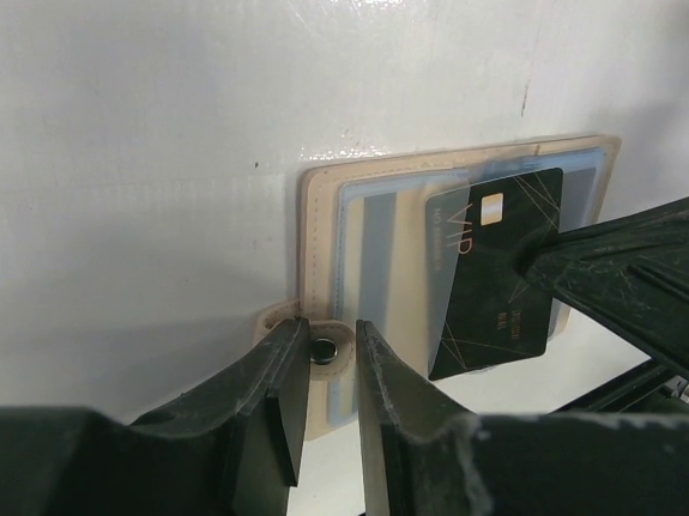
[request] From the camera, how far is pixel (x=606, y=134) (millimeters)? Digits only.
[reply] 211
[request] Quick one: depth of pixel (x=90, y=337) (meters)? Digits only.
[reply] 0.12
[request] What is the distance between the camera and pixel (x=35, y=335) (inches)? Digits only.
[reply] 4
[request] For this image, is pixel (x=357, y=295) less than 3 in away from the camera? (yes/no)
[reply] no
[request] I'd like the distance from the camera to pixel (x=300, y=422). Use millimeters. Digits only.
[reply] 134
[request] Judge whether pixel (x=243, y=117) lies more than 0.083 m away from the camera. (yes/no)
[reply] yes
